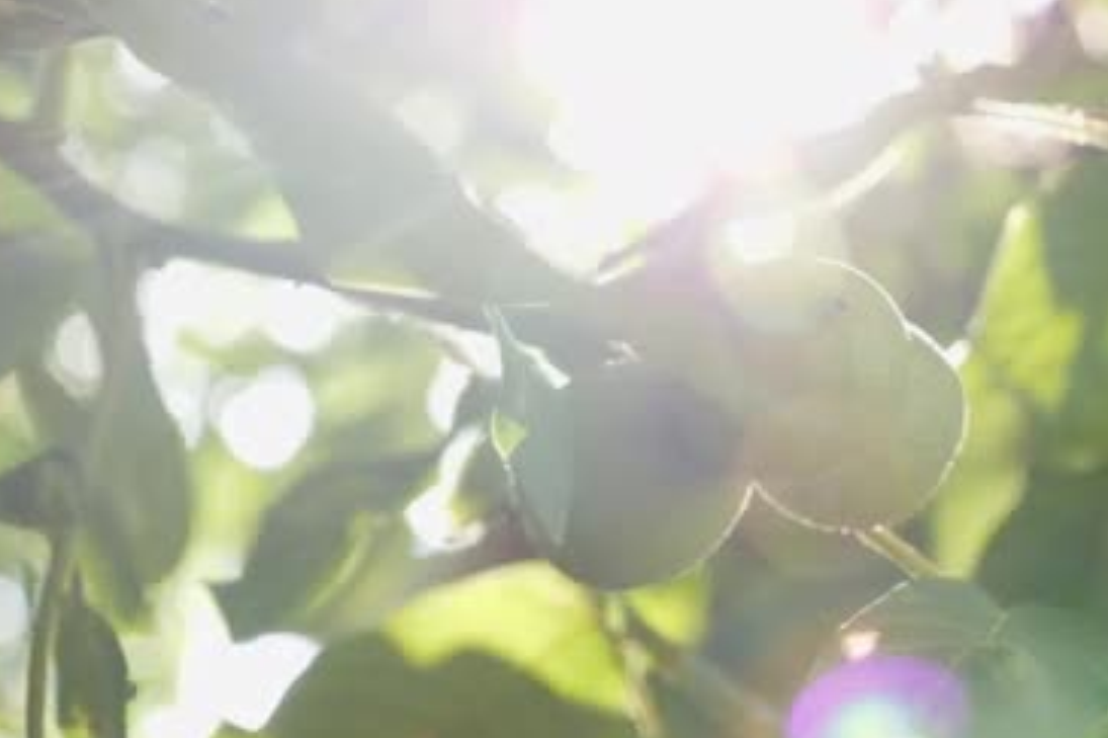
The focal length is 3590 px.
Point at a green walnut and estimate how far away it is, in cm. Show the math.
Pixel: (632, 478)
Edges: (523, 499), (736, 454)
Size in pixels = sqrt((736 - 523)^2 + (499 - 454)^2) = 218 px
Real size: about 3.7 cm
Depth = focal length * real size / size in pixels = 3590 * 3.7 / 218 = 60.9 cm
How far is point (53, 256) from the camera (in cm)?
70.7
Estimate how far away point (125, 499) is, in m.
0.747
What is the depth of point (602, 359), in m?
0.601
